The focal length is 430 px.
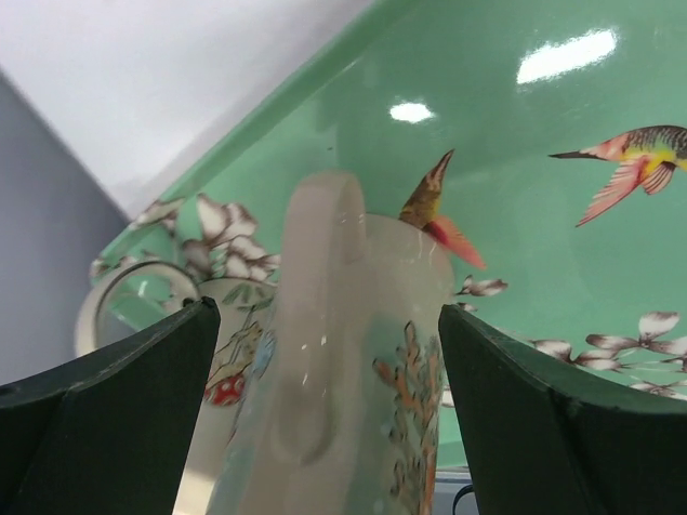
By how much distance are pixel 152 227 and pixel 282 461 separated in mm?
163

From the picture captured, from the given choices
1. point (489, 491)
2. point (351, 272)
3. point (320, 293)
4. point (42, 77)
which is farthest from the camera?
point (42, 77)

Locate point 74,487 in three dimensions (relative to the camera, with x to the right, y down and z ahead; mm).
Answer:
(-47, 40, 73)

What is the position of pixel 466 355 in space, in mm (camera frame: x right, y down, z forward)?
(34, 27, 118)

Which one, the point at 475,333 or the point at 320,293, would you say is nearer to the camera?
the point at 475,333

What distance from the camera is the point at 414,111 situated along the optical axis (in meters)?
0.166

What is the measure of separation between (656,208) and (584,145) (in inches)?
1.73

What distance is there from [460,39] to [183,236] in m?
0.172

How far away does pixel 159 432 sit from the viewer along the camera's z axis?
0.105 meters

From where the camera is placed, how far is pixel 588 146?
162 millimetres

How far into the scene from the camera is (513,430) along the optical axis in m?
0.085

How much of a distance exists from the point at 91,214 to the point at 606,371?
1.058ft

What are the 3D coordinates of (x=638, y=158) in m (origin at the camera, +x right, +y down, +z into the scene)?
(0.112, -0.038, 0.161)

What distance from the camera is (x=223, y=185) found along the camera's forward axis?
8.24 inches

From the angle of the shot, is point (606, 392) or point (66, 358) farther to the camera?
point (66, 358)

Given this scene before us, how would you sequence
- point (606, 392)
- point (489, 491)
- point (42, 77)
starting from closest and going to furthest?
point (606, 392), point (489, 491), point (42, 77)

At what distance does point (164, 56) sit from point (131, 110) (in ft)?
0.114

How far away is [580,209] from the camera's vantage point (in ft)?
0.590

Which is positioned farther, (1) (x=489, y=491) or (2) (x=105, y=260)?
(2) (x=105, y=260)

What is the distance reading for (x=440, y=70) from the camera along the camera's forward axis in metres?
0.154

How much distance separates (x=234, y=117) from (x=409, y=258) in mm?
98

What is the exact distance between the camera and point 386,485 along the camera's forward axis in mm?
127

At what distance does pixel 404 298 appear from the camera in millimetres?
171
